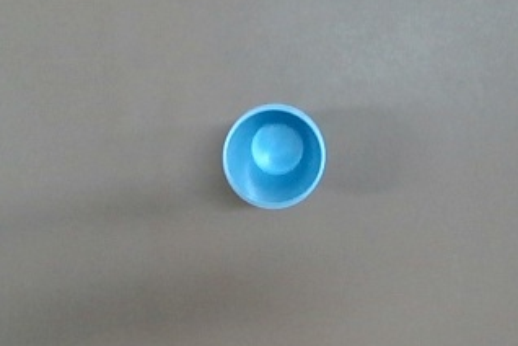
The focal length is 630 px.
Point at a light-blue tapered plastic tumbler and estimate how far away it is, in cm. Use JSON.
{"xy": [276, 144], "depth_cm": 58.4}
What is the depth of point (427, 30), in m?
0.56
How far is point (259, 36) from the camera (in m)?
0.57
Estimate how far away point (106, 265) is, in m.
0.61
